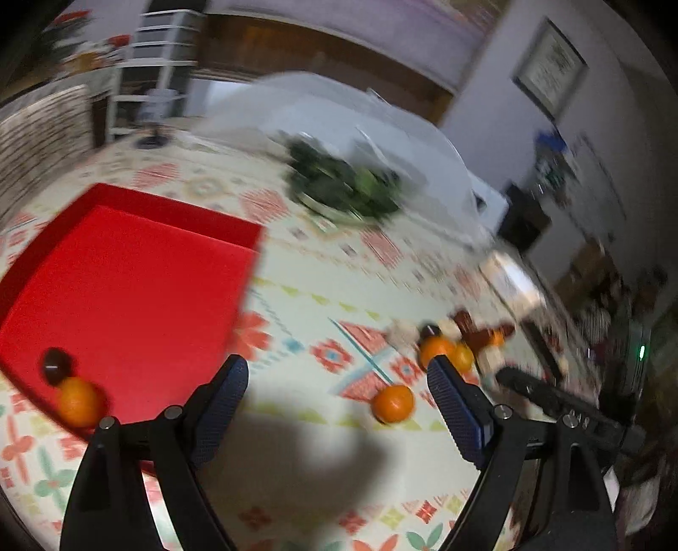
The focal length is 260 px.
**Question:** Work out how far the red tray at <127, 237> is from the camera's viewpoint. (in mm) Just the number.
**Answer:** 202

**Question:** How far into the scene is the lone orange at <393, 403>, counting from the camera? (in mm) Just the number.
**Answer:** 183

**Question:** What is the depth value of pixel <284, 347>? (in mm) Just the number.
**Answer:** 209

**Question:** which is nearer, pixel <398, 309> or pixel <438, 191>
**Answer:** pixel <398, 309>

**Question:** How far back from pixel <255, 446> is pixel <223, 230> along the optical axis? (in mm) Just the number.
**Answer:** 102

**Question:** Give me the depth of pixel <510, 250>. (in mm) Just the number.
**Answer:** 788

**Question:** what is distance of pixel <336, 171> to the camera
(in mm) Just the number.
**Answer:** 360

